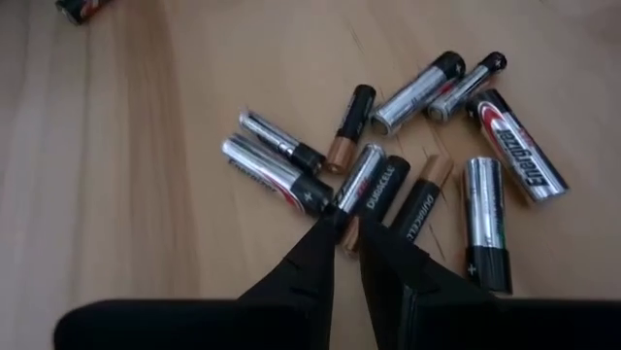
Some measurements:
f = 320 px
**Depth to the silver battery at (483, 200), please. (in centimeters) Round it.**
11

